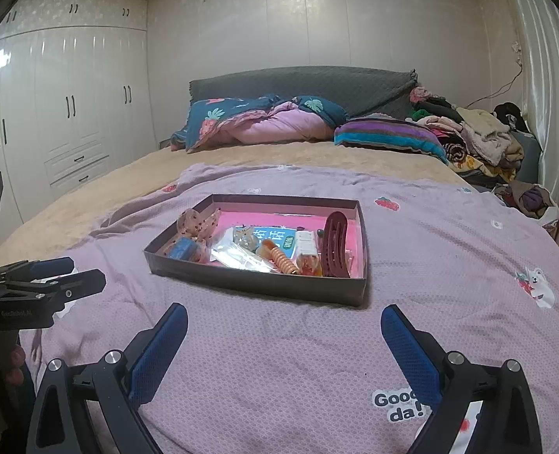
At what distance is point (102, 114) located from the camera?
177.3 centimetres

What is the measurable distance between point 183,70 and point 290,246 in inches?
108.59

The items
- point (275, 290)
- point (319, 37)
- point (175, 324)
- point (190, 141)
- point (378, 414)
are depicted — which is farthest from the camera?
point (319, 37)

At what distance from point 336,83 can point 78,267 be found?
84.86 inches

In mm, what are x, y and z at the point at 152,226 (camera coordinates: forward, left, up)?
(447, 263, 5)

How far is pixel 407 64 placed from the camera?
158.8cm

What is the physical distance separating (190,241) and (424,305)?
1.038 ft

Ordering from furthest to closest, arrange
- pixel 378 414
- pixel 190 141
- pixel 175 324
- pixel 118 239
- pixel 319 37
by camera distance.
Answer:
pixel 319 37, pixel 190 141, pixel 118 239, pixel 378 414, pixel 175 324

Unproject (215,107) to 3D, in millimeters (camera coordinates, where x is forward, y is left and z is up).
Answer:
(1315, 395, 738)

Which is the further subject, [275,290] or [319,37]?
[319,37]

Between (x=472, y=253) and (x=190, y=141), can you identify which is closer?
(x=472, y=253)

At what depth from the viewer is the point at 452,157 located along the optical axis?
123.7 cm

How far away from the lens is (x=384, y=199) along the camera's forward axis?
1.659 ft

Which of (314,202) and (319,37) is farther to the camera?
(319,37)

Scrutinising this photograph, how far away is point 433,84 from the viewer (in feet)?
5.152

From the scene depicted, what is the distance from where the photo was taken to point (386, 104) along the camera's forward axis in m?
1.708

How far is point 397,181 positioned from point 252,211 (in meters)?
0.423

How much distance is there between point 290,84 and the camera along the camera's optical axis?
6.181 ft

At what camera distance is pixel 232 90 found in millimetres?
2005

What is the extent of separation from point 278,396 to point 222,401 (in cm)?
4.8

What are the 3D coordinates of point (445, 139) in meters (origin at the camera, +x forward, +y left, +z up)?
(1.242, -1.098, 0.606)

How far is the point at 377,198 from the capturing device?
1.688 feet

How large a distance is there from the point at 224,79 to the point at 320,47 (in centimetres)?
98.2
